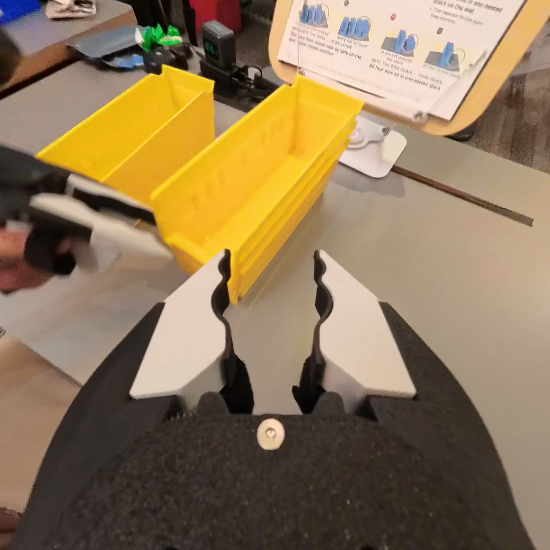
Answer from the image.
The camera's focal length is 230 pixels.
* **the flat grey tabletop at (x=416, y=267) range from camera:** 38.1 centimetres.
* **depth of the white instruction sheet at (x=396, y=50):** 32.6 centimetres.
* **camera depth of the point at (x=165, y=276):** 35.0 centimetres.
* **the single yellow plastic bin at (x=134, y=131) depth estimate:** 39.9 centimetres.
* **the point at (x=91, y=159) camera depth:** 35.6 centimetres.
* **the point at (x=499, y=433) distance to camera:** 28.5 centimetres.
